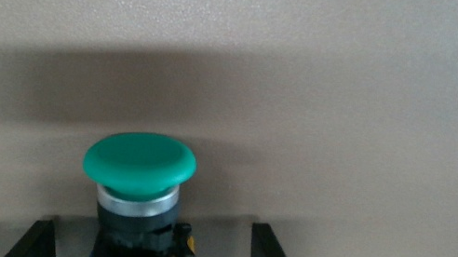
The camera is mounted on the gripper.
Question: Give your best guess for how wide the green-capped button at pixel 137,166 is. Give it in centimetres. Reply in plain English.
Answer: The green-capped button at pixel 137,166 is roughly 3.8 centimetres across.

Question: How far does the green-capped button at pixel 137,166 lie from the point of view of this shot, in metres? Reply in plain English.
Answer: The green-capped button at pixel 137,166 has a depth from the camera of 0.119 metres.

